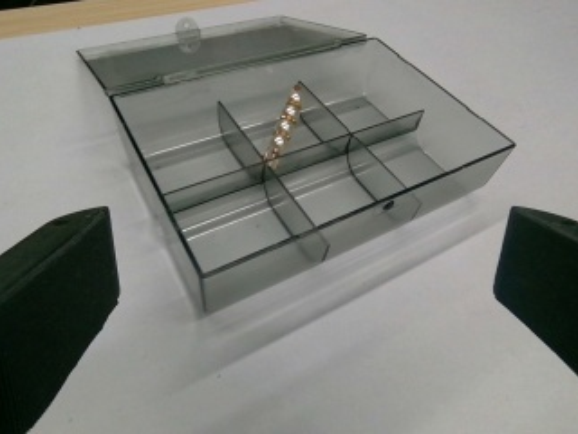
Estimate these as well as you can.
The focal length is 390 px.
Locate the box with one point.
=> (259, 272)
